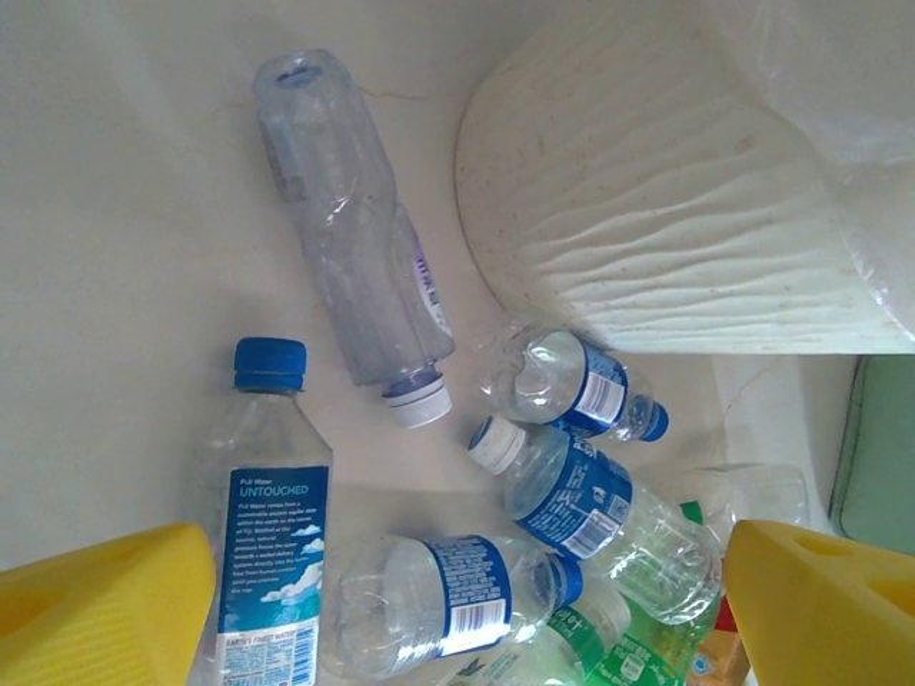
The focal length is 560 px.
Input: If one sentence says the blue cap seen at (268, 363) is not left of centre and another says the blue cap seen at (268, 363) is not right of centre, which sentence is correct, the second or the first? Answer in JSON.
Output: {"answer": "the second"}
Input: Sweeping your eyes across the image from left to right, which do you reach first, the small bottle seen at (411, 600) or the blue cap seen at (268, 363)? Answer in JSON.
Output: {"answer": "the blue cap"}
